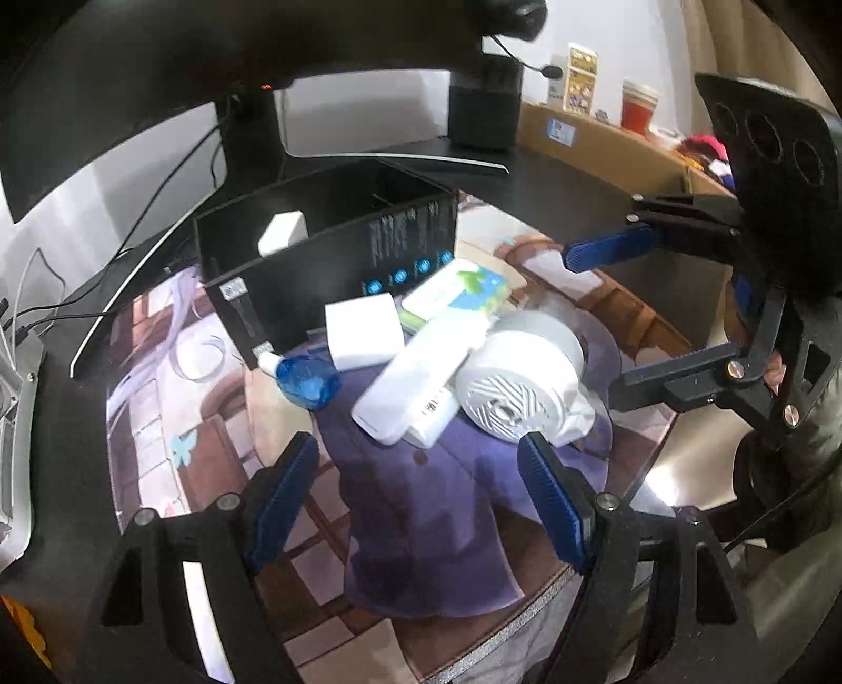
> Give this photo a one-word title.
Workspace
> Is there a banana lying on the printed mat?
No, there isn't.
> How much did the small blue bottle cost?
The photo can't tell us that.
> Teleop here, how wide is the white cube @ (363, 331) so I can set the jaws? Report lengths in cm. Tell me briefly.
About 4.3 centimetres across.
